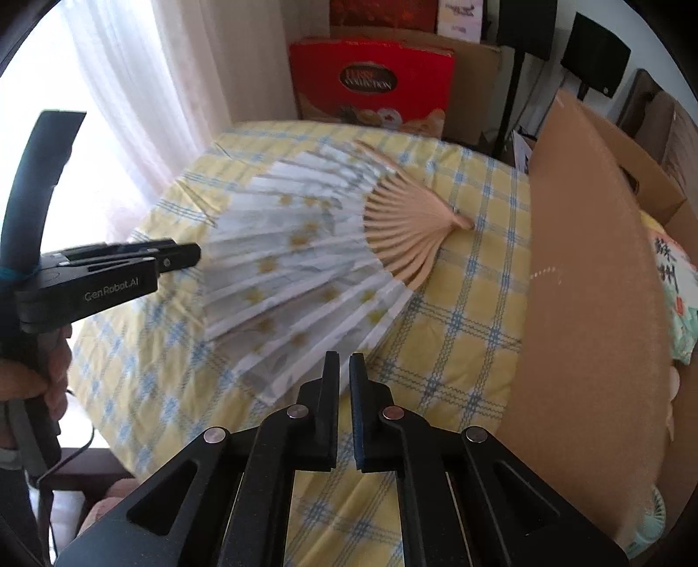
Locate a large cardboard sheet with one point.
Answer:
[589,283]

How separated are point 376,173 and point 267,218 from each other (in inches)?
4.00

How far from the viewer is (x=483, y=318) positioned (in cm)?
16.3

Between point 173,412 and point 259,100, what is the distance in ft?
1.411

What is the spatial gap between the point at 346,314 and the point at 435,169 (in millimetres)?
167

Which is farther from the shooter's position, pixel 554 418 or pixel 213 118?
pixel 213 118

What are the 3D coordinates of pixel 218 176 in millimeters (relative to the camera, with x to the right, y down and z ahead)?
(-131, -119, 246)

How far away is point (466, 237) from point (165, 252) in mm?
221

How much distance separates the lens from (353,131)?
26.5 cm

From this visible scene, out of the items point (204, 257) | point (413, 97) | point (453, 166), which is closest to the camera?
point (204, 257)

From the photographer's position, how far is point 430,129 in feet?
1.536

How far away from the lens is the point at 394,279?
17.0 centimetres

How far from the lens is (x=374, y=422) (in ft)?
0.237

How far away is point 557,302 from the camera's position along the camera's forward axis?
0.390 feet

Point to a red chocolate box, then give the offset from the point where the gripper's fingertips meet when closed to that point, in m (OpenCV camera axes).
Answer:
[371,83], offset (0.056, -0.440, 0.284)

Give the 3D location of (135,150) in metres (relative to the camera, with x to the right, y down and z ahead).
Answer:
(-0.312, -0.210, 0.275)

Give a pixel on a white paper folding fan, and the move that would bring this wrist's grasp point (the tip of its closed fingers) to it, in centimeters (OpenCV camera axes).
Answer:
(314, 262), offset (-1.9, -5.4, 4.7)

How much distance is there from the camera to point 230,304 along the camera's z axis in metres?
0.171

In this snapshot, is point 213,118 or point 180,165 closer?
point 213,118

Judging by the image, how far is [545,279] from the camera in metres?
0.145
